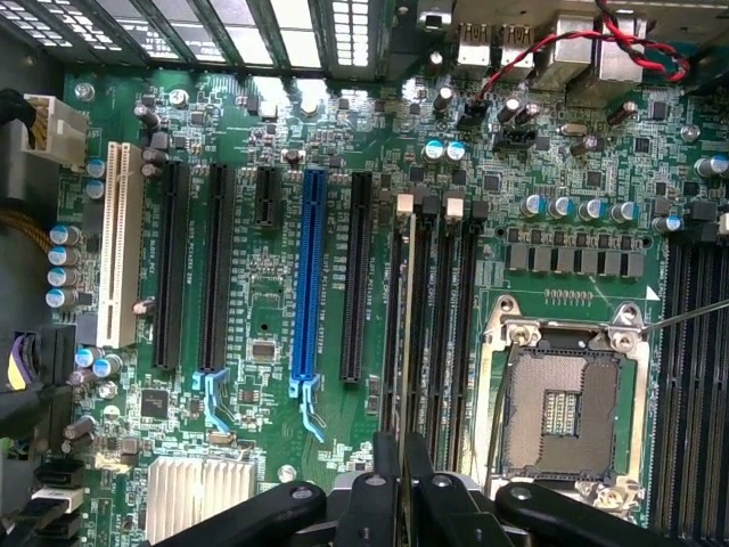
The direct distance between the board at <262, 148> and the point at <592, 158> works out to 148 mm.
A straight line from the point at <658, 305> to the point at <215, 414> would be 206 mm long.
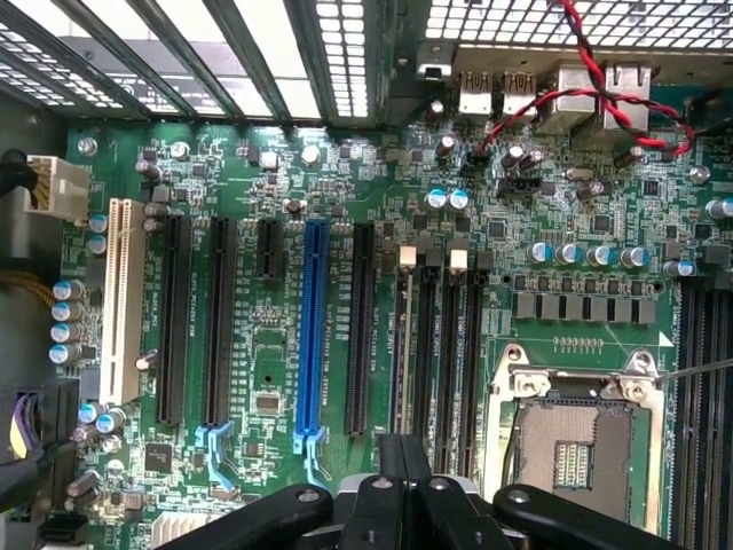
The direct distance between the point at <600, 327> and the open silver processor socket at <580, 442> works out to 51 mm.
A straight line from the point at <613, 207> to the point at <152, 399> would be 221 mm long.
